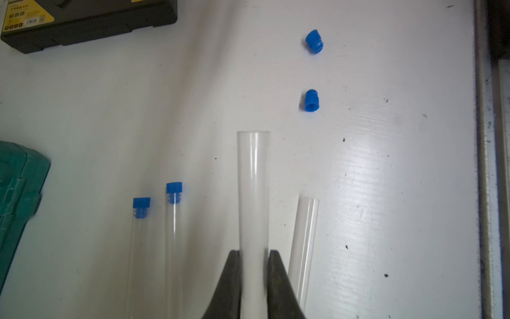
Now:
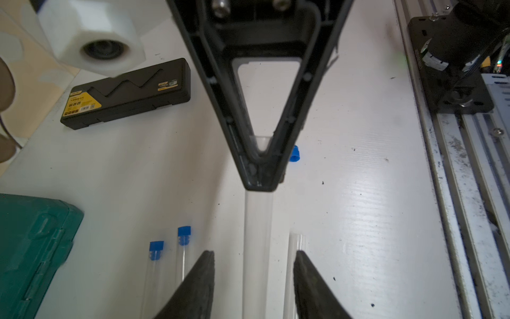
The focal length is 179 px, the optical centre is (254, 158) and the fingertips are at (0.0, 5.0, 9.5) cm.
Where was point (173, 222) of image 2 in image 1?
[160, 176]
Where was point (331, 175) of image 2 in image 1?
[355, 130]
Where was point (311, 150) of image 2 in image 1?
[333, 98]
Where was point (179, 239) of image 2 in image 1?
[168, 196]
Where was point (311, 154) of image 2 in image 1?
[333, 103]
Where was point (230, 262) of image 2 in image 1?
[227, 222]
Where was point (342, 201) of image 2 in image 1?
[365, 162]
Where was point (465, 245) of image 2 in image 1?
[501, 219]
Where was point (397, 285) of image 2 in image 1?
[416, 257]
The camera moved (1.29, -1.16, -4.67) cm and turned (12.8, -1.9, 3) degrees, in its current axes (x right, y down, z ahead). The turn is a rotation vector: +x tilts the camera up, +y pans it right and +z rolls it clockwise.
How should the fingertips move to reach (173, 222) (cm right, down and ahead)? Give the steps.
Same point in image 1: (160, 176)
Lens distortion: small
With the camera's turn undone = (160, 176) rotated by (-12.8, 1.9, -3) degrees = (165, 222)
Shift in x = 165 - 173 = -8 px, too small to triangulate
Depth by eye: about 24.6 cm
Right of the camera: about -11.2 cm
Down from the camera: about 8.2 cm
From the fingertips = (right, down, depth) - fingertips = (-11.2, 8.2, 24.6) - (0.0, 5.0, 9.5) = (-11.2, 3.2, 15.1) cm
Is that point where the fingertips would close? no
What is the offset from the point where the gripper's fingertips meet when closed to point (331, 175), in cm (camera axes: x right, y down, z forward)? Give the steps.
Same point in image 1: (355, 130)
Lens distortion: small
With the camera's turn undone = (355, 130) rotated by (-12.8, 1.9, -3) degrees = (361, 165)
Shift in x = 361 - 331 = 30 px
Pixels from centre = 361 - 254 = 107 px
Depth = (focal length * move right - pixels from centre * move ahead) / shift = (179 * 1.29 - 107 * (-4.67)) / 30 = (230.91 - (-499.69)) / 30 = 730.6 / 30 = 24.4 cm
Right of the camera: about 10.6 cm
Down from the camera: about 2.1 cm
From the fingertips = (right, down, depth) - fingertips = (10.6, 2.1, 24.4) - (0.0, 5.0, 9.5) = (10.6, -2.9, 14.9) cm
Is that point where the fingertips would close? no
